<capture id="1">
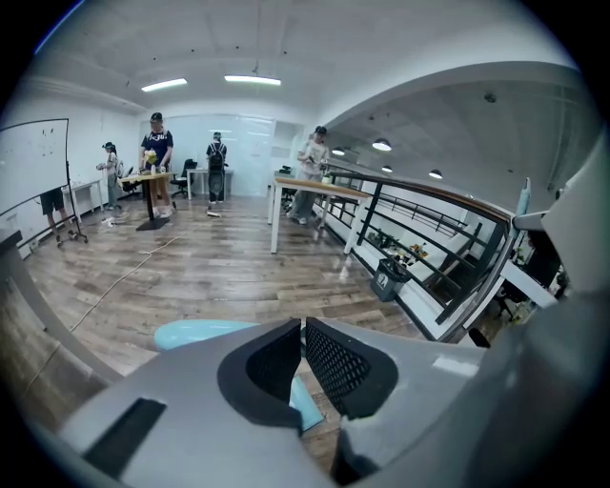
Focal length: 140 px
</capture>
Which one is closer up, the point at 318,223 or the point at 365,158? The point at 318,223
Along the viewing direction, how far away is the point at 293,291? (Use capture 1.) Approximately 3.5 feet
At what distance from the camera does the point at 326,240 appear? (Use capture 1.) Approximately 6.8 feet
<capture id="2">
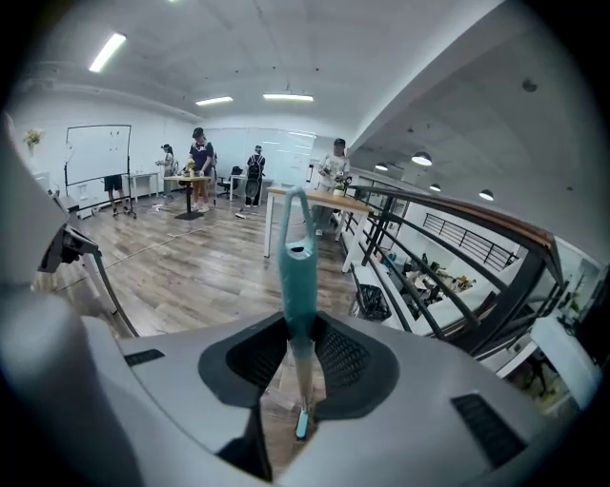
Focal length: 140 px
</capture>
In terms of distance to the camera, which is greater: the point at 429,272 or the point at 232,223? The point at 232,223
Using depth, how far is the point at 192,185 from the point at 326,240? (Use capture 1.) Approximately 14.0 feet
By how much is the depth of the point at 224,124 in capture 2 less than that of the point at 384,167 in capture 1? 7.8 feet
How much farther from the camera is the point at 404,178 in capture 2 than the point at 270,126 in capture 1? 5.8 feet
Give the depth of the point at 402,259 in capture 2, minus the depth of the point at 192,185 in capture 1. 11.2 feet
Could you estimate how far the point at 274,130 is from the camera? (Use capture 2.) Approximately 12.5 feet
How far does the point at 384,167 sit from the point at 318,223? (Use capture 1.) Approximately 20.3 feet
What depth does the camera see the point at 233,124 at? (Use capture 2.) Approximately 12.3 feet
